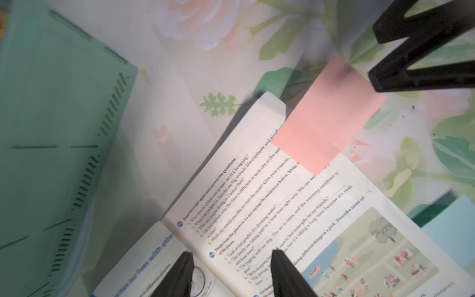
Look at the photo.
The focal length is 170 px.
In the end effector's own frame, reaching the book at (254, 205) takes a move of 20 millimeters to the right, 30 millimeters down and 61 millimeters forward.
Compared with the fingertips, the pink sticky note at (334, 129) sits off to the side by 88 millimeters to the right.
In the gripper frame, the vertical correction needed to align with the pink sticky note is 38 millimeters up.
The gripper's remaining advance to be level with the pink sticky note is 77 millimeters.
